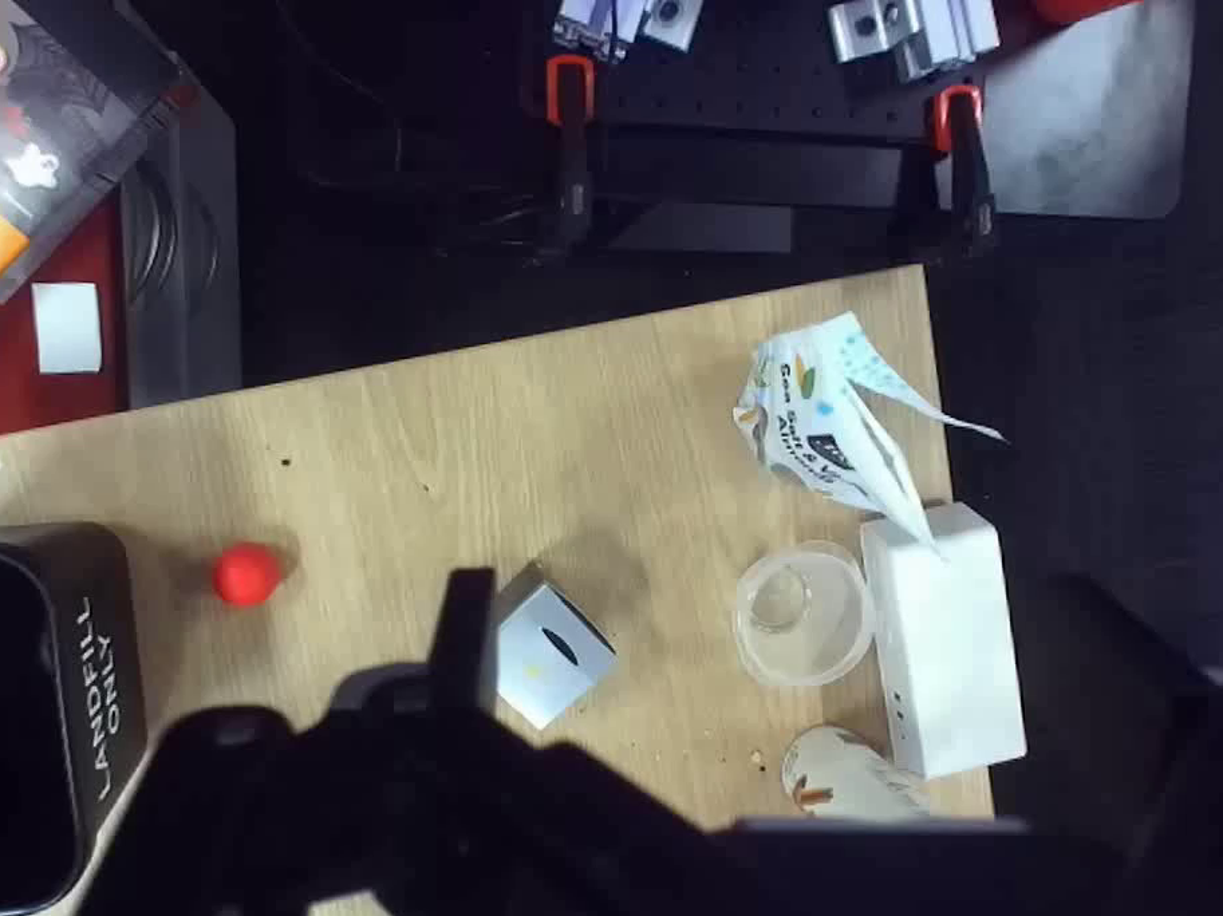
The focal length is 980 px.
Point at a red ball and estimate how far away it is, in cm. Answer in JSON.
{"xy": [249, 571], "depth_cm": 60.6}
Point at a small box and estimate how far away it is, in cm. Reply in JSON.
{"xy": [946, 644], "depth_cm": 67.5}
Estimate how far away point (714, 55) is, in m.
0.61
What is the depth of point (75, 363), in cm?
79.0
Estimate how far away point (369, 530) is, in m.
0.66
